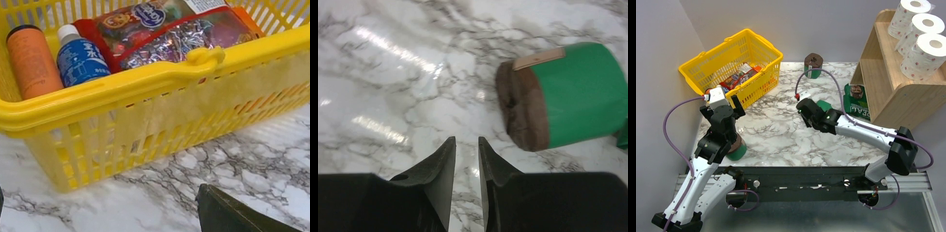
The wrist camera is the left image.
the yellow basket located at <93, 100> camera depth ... 219 mm
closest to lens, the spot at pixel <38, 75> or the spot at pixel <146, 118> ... the spot at pixel <146, 118>
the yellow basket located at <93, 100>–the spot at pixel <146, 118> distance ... 97 mm
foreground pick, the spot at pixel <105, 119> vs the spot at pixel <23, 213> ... the spot at pixel <105, 119>
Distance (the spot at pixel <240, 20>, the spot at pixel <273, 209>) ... 257 mm
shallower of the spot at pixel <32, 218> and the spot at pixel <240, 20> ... the spot at pixel <32, 218>
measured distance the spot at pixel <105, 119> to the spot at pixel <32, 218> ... 205 mm
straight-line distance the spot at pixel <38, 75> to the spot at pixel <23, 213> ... 173 mm
